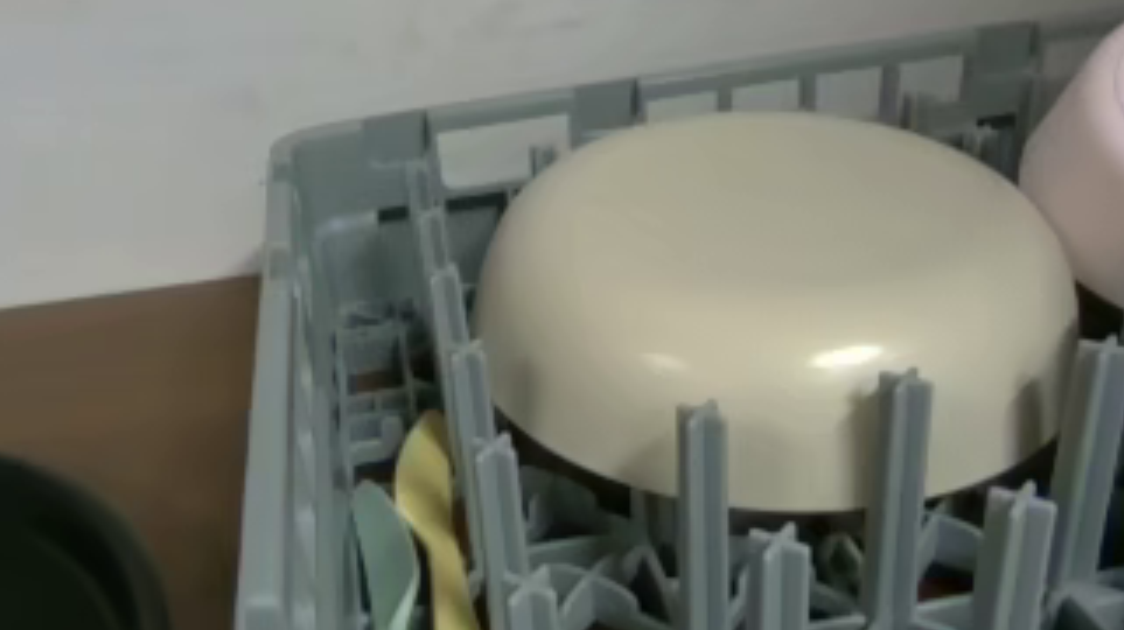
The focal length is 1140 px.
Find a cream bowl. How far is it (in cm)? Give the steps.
Pixel: (744, 260)
Edge pixels: (477, 313), (1073, 313)
Span in the image = 1073 − 477 = 596 px
Actual span ≈ 17.9 cm
Depth = focal length × actual span / span in the image = 1140 × 17.9 / 596 = 34.2 cm
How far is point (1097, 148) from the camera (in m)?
0.354
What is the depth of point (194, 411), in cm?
50.4
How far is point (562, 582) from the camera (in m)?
0.340
